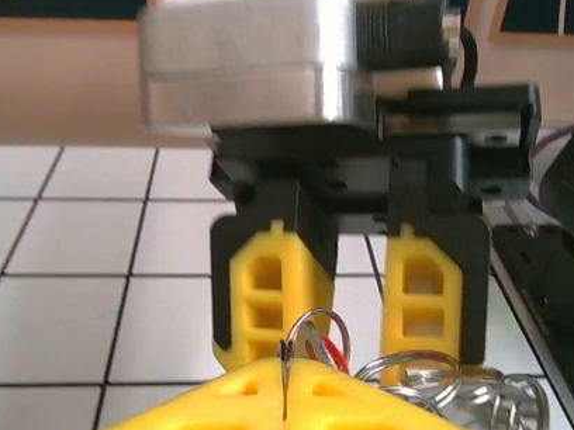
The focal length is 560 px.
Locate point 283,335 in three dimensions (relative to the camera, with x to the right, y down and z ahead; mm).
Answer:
(-1, 33, 154)

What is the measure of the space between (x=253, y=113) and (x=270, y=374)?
4.4 cm

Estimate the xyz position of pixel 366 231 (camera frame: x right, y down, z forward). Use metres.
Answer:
(0.028, 0.006, 0.201)

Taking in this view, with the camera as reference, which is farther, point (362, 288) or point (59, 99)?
point (59, 99)

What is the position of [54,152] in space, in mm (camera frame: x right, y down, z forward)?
(-244, -66, 574)

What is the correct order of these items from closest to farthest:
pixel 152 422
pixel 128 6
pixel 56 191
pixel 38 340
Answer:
pixel 152 422 → pixel 38 340 → pixel 56 191 → pixel 128 6

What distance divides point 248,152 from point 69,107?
556mm

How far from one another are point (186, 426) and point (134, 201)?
0.465 metres

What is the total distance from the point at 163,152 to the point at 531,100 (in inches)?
19.12

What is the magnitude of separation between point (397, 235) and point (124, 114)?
0.568 metres

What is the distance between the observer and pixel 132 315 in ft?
1.348

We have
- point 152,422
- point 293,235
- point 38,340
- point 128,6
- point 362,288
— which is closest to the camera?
point 152,422

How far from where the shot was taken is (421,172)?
5.66 inches

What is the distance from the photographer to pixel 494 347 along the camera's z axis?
1.342 ft

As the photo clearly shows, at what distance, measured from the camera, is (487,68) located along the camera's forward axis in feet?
2.130

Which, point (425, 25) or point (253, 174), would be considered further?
point (253, 174)

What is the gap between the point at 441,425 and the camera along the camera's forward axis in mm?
72

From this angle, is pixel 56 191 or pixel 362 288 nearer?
pixel 362 288

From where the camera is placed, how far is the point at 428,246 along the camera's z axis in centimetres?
14.2

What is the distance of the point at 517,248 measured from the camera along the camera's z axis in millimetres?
488

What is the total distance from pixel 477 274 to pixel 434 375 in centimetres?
2.7

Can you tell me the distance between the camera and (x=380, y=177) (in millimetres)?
159

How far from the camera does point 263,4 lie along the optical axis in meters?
0.095
